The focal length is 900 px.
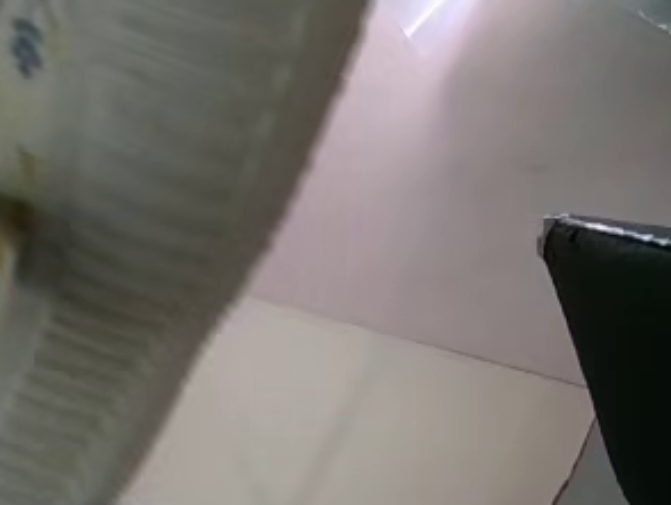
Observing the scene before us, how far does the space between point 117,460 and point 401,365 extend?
24.6 centimetres

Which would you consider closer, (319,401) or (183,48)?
(183,48)

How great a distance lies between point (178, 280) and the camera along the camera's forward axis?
0.319 feet

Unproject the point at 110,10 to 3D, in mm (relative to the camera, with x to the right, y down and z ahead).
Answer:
(-22, -24, 84)

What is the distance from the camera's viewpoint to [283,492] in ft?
1.188

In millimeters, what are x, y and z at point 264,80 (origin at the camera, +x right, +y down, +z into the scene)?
(-7, -16, 82)

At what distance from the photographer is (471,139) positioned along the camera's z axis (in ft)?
1.246

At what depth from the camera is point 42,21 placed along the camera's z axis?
0.303ft

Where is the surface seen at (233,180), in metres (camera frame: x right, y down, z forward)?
(-0.010, -0.007, 0.089)

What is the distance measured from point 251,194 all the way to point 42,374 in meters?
0.036

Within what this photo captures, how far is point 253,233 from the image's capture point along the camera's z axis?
0.319ft

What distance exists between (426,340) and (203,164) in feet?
0.878

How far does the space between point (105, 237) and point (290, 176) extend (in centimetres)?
2.1

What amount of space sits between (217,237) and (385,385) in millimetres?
263

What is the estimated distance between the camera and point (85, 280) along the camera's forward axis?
9.8 centimetres

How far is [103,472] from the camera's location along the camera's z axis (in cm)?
11.1

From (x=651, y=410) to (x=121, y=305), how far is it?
5.4 centimetres

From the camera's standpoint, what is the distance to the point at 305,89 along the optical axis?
84 mm

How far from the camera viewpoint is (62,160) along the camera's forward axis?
3.65 inches

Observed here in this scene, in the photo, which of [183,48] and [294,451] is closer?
[183,48]
